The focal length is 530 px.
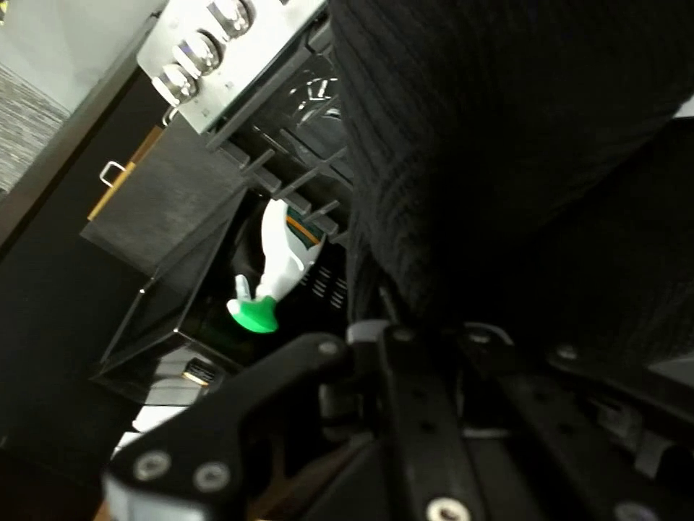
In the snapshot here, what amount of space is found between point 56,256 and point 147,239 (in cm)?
19.7

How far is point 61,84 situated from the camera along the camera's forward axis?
1.83 meters

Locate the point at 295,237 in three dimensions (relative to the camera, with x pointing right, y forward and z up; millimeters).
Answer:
(-82, 829, 36)

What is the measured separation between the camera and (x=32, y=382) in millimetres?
1043

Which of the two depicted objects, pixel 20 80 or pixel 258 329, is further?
pixel 20 80

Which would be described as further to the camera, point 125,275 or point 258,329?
point 125,275

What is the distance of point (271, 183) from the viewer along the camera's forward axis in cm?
77.1

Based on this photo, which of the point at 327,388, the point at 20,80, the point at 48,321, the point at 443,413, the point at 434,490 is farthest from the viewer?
the point at 20,80

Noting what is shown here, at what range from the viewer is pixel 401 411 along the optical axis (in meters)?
0.09

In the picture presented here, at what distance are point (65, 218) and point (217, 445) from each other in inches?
49.25

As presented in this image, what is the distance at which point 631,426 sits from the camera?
0.365 feet

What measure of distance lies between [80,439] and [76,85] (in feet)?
4.29

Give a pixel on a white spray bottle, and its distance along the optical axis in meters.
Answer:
(281, 261), 0.807 meters

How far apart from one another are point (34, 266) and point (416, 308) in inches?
46.47

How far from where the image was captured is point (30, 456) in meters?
1.00

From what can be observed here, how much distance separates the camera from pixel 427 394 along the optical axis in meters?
0.10

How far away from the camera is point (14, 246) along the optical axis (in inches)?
42.67

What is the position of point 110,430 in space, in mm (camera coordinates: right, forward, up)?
(-507, 1111, -363)
